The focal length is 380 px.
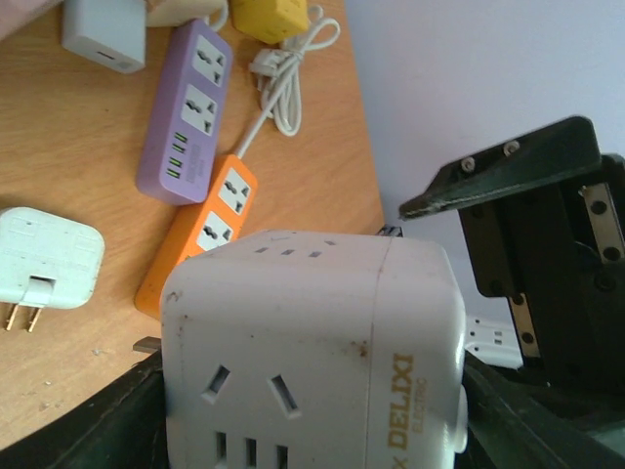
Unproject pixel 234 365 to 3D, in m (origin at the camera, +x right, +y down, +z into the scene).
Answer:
(-0.014, 0.025, 0.071)

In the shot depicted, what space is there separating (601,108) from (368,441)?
0.703 metres

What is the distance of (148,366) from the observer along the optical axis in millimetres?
77

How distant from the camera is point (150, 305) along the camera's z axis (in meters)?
0.292

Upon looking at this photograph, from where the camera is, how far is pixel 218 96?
344 millimetres

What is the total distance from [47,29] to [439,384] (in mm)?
319

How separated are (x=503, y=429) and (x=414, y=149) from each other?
71.0 centimetres

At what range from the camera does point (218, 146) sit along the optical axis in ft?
1.254

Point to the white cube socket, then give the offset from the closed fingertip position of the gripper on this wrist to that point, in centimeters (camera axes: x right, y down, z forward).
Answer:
(312, 333), offset (0.0, -1.6, -2.8)

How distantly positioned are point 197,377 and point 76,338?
0.784 ft

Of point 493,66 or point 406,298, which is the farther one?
point 493,66

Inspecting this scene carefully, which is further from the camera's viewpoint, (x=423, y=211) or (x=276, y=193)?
(x=276, y=193)

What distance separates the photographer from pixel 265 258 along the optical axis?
81mm

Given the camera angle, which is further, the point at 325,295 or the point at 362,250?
the point at 362,250

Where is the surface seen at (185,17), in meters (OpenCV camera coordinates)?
(-0.103, -0.178, 0.315)

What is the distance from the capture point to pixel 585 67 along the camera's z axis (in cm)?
56.5

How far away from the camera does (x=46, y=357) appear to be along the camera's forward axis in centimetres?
24.6

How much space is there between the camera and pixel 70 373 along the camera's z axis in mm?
258
